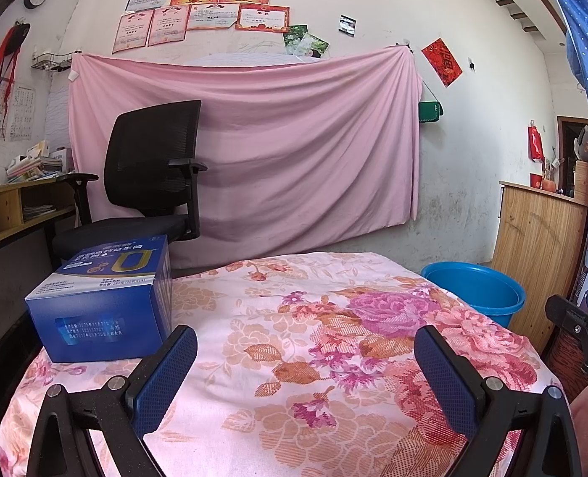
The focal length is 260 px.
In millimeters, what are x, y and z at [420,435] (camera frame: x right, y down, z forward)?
(75, 117, 106)

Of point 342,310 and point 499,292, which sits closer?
point 342,310

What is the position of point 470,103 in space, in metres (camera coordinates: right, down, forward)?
(1.331, -1.065, 1.437)

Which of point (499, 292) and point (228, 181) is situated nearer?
point (499, 292)

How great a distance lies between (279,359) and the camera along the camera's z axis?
20.3 cm

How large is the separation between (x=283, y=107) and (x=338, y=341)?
3.752ft

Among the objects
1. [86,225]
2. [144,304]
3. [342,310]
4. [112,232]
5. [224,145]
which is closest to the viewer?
[144,304]

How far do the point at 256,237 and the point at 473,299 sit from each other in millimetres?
950

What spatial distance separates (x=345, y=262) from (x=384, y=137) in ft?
3.407

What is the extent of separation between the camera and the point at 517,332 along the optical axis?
2.278 ft

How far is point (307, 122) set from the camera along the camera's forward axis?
45.68 inches

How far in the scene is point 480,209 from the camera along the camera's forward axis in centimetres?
169.4

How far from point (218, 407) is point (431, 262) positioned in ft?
6.027

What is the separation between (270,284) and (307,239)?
918mm

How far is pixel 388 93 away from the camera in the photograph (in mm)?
1214

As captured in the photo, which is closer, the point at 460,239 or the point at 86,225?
the point at 86,225

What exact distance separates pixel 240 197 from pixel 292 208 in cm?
25.5

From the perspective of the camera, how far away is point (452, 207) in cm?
159.1

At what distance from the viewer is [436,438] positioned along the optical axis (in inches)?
3.98

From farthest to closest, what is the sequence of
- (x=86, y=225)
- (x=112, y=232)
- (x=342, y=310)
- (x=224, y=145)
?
(x=224, y=145) > (x=86, y=225) > (x=112, y=232) > (x=342, y=310)

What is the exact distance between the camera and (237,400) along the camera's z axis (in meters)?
0.145

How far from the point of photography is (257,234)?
1219mm

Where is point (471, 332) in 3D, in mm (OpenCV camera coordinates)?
(196, 101, 222)
